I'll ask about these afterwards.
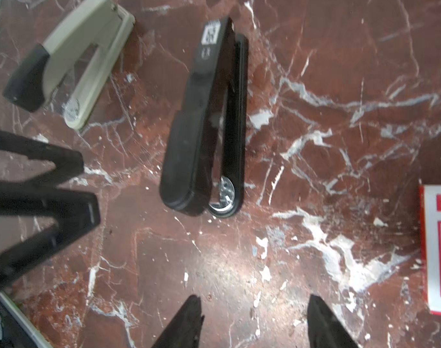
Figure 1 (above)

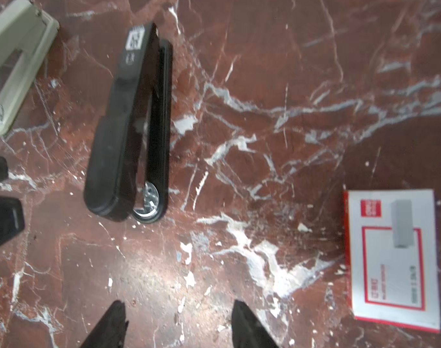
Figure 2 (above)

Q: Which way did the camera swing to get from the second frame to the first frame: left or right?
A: left
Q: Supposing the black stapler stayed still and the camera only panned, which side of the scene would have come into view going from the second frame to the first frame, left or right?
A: left
